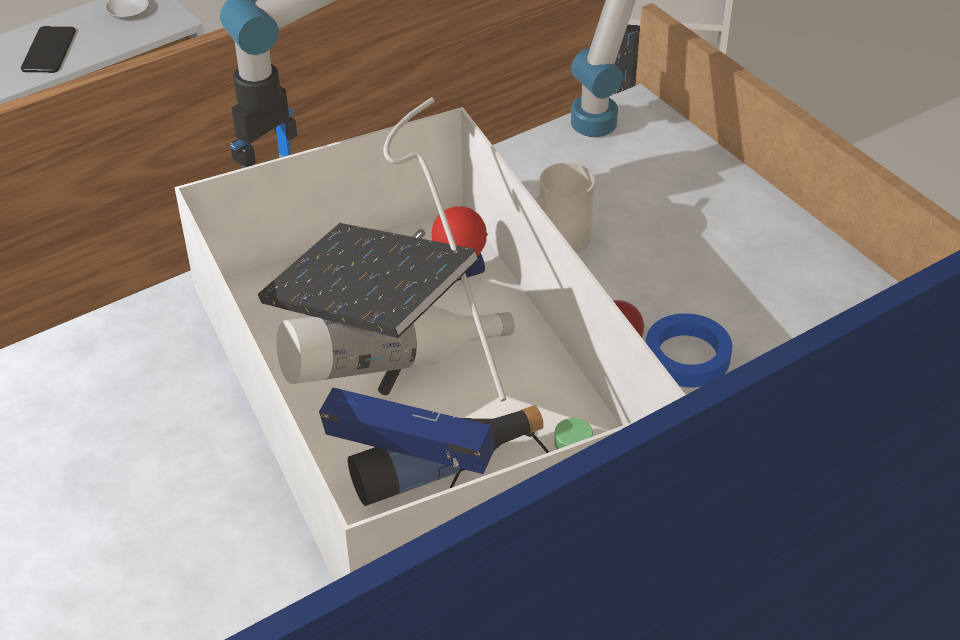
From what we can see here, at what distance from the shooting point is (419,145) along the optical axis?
1.965 meters

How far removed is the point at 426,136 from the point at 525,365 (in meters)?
0.351

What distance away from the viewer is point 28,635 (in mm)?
1563

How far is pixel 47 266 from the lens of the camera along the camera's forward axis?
6.556 feet

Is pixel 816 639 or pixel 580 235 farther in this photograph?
pixel 580 235

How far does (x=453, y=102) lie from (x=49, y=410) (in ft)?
2.649

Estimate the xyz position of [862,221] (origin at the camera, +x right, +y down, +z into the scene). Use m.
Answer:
(0.517, -0.133, 1.967)

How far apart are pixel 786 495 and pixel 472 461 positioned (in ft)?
1.410

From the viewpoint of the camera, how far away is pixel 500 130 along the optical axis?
235.4 cm

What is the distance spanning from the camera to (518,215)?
1.875 m

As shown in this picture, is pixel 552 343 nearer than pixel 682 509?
No

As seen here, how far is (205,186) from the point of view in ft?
6.088

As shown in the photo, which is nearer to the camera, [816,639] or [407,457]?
[816,639]

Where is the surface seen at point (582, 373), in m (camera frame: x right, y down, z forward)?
(0.129, 0.067, 1.832)

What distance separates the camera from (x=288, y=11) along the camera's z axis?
1781 millimetres

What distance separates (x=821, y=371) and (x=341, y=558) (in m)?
0.579

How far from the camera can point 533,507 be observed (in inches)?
41.42
